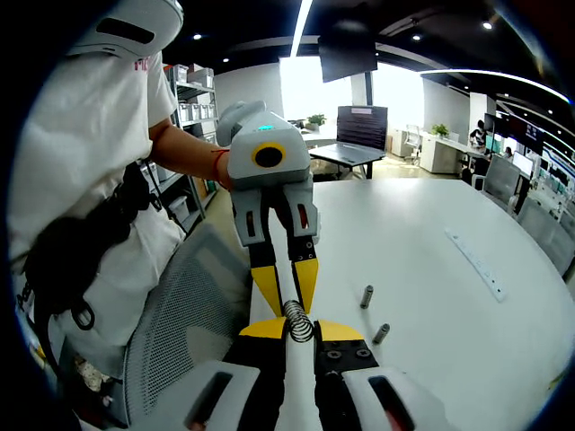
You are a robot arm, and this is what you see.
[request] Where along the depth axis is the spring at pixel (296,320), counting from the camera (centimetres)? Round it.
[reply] 12 cm
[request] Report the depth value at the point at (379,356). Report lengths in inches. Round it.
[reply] 9 in
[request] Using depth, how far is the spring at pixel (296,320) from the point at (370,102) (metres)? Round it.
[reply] 1.03 m
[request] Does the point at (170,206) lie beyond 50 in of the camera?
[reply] yes
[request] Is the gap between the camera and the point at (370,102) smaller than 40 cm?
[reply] no
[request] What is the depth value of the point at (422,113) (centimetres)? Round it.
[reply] 337 cm
